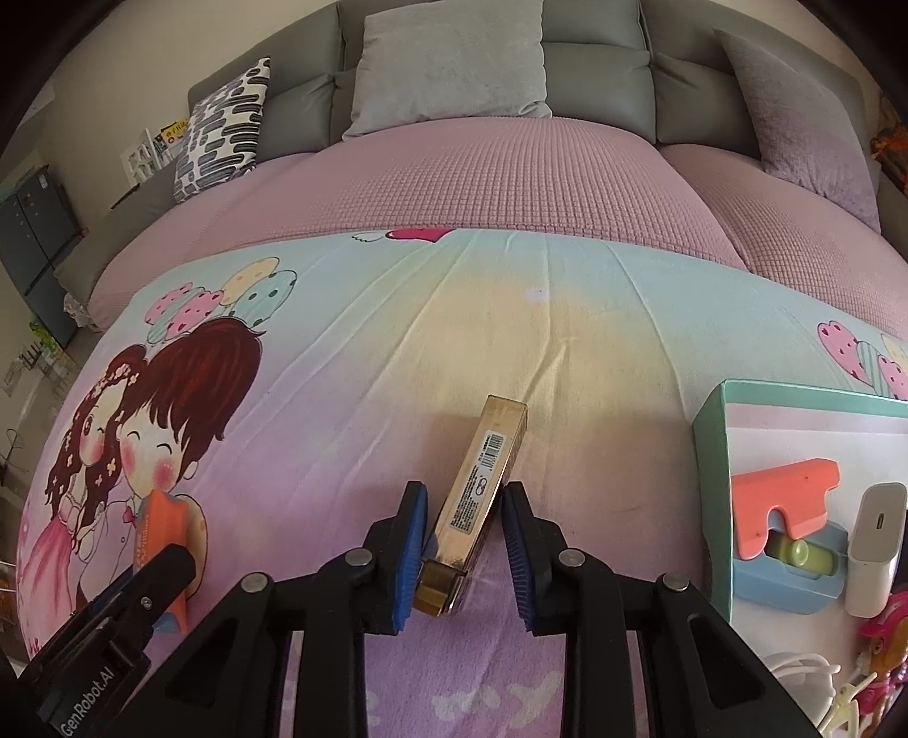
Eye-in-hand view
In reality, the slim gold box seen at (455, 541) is 1.6 centimetres wide.
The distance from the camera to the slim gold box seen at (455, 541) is 10.2 centimetres.
